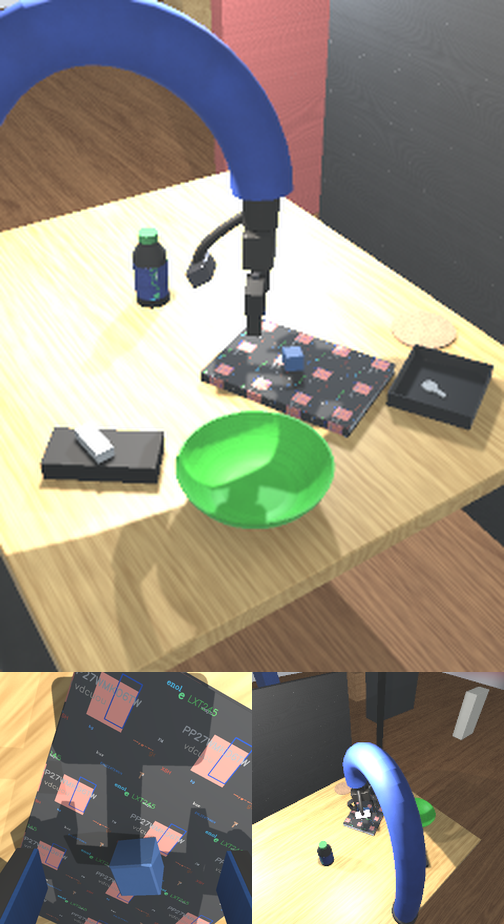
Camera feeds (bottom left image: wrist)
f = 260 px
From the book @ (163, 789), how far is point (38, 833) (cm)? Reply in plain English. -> The Euclidean distance from the book @ (163, 789) to point (38, 833) measures 9.3 cm.
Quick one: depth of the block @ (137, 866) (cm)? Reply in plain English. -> Measured from the camera, the block @ (137, 866) is 14.1 cm away.
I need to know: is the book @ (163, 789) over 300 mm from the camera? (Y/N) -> N
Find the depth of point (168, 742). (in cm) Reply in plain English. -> Point (168, 742) is at a depth of 12.7 cm.
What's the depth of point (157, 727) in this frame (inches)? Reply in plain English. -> The z-distance from the camera to point (157, 727) is 4.9 in.
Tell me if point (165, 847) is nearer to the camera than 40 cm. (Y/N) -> Y
